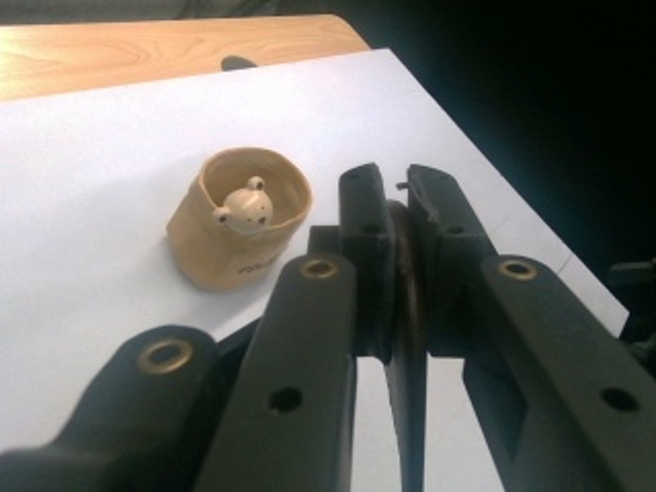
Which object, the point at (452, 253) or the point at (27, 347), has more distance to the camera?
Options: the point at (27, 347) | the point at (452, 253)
the point at (27, 347)
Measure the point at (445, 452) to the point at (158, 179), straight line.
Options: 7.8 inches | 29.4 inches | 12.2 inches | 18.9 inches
12.2 inches
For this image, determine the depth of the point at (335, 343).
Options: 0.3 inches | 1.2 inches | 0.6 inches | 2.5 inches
2.5 inches
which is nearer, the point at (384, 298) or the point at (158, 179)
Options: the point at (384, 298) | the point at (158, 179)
the point at (384, 298)
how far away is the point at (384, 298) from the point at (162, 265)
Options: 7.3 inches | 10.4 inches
10.4 inches
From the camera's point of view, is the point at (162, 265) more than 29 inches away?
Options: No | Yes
No
